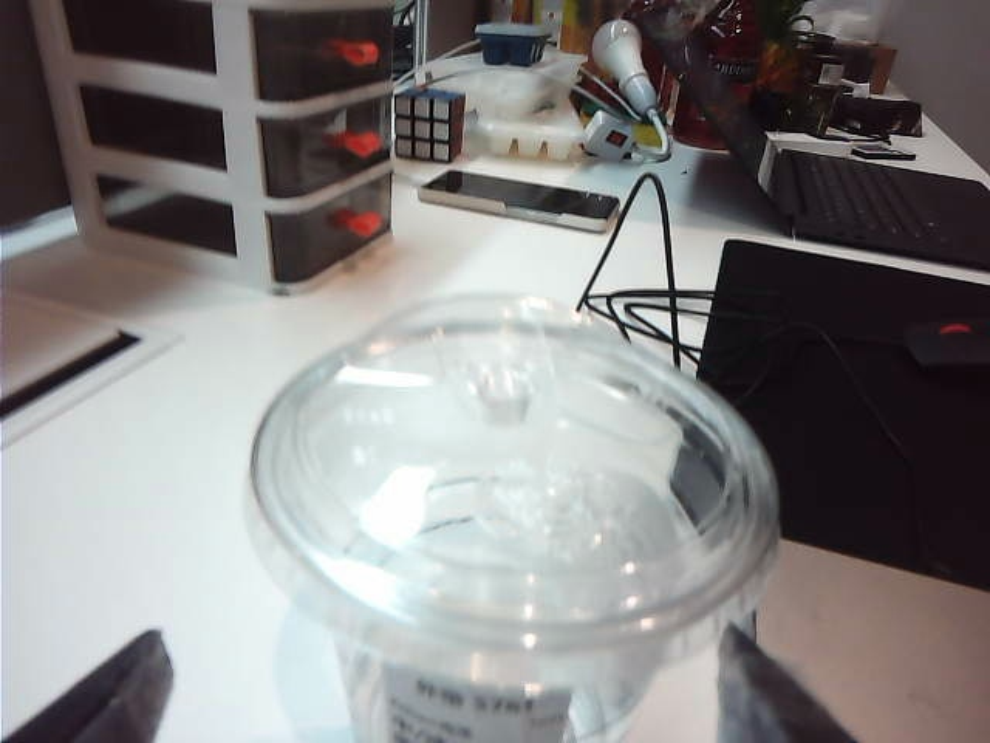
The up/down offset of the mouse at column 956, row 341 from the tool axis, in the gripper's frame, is 9.2 centimetres down.
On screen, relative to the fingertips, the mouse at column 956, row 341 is higher.
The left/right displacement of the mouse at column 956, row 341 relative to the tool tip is 25.1 centimetres right.
